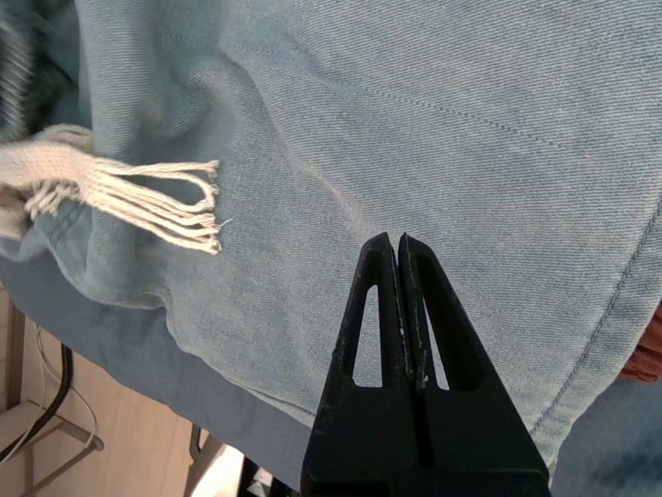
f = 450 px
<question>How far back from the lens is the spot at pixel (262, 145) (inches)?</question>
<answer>8.1 inches</answer>
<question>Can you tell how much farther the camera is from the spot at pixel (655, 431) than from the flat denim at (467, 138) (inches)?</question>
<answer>2.3 inches</answer>
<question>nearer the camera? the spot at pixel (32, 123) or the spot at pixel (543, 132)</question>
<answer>The spot at pixel (543, 132)</answer>
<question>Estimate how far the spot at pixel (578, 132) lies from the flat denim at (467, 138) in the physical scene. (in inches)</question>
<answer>1.5 inches</answer>
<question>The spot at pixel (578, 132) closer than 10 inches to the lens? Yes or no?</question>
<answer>Yes</answer>
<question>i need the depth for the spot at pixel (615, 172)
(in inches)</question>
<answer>5.8 inches</answer>
